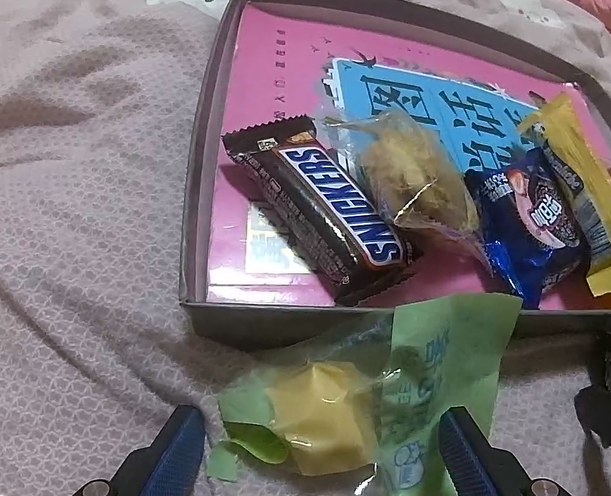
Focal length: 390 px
Tell me how far it is between the surface at (266,20) and the surface at (475,24).
1. 9 in 2. 4 in 3. 6 in 4. 13 in
Answer: 3
Need depth of the surface at (354,438) from the camera.
1. 6 in 2. 3 in
Answer: 2
I need the depth offset of the surface at (266,20) relative to the surface at (127,226), please.
1. 3 in 2. 6 in
Answer: 1
